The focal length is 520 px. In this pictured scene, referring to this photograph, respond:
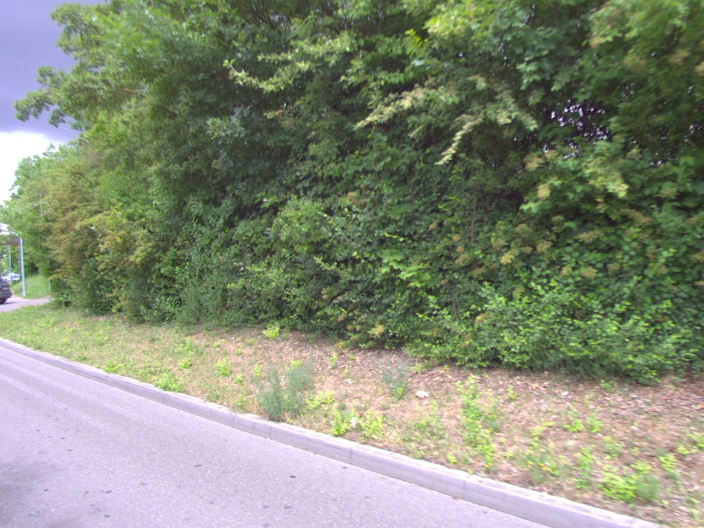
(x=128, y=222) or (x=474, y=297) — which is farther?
(x=128, y=222)

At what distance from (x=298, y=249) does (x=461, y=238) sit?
8.41 ft

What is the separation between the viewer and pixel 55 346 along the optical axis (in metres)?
9.92

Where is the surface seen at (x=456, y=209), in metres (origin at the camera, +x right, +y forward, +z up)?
(1.20, 5.95, 0.61)

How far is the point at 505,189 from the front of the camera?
555cm

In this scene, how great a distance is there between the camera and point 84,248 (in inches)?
517

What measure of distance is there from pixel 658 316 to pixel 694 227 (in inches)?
30.5

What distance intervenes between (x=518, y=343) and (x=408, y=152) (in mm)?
2381

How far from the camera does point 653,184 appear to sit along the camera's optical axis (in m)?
4.47

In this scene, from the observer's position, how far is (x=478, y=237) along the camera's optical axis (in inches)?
219

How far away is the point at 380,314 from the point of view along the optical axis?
666 centimetres

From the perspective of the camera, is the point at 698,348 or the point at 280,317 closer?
the point at 698,348

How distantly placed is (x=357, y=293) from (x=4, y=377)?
18.2 feet

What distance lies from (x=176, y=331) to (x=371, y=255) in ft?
16.5

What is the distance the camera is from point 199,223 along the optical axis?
10015 millimetres

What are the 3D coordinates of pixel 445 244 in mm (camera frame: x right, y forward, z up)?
(1058, 5794, 204)

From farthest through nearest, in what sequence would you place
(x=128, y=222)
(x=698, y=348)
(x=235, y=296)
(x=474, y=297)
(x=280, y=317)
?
1. (x=128, y=222)
2. (x=235, y=296)
3. (x=280, y=317)
4. (x=474, y=297)
5. (x=698, y=348)

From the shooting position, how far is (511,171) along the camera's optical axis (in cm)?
545

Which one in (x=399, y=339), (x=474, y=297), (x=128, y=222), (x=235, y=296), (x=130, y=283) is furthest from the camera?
(x=130, y=283)

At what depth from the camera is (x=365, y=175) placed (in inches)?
257

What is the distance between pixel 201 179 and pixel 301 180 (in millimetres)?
4417

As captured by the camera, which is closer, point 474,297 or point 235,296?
point 474,297

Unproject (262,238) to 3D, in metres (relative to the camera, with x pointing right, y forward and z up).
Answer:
(-1.44, 8.45, 0.39)
